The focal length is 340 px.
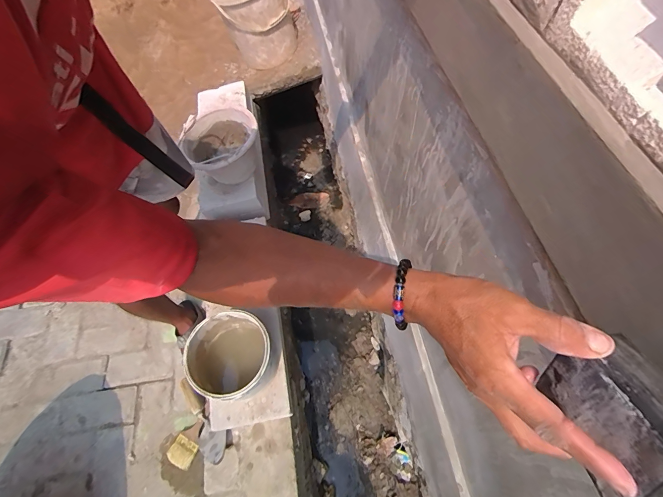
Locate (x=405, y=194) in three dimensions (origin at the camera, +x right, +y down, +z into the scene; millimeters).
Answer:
(152, -112, 702)

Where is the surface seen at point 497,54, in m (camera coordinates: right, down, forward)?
(0.160, -0.187, 0.332)

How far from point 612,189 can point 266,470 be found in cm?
91.7

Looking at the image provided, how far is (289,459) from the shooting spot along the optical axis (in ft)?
2.76

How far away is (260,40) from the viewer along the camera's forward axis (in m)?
1.36

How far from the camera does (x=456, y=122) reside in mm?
463

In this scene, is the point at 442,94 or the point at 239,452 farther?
the point at 239,452

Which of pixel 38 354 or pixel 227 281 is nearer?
pixel 227 281

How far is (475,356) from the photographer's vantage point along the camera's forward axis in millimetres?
227

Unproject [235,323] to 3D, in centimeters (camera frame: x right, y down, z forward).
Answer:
(-22.7, 17.7, 78.4)

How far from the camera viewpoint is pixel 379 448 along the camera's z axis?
113.1 cm

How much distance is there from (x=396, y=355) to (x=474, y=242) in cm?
52.0

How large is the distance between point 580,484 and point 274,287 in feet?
1.14

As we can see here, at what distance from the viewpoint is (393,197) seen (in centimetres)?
78.7

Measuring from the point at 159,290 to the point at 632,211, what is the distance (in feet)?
1.19

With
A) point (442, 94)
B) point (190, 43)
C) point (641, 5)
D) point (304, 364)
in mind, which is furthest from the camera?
point (190, 43)

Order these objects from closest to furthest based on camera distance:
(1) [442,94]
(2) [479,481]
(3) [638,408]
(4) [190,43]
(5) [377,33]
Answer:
(3) [638,408] → (1) [442,94] → (2) [479,481] → (5) [377,33] → (4) [190,43]

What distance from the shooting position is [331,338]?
52.25 inches

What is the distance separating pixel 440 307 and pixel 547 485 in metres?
0.30

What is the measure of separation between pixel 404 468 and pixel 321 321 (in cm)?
57.5

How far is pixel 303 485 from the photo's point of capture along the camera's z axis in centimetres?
88.3

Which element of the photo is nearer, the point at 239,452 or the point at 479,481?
the point at 479,481

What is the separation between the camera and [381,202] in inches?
34.79
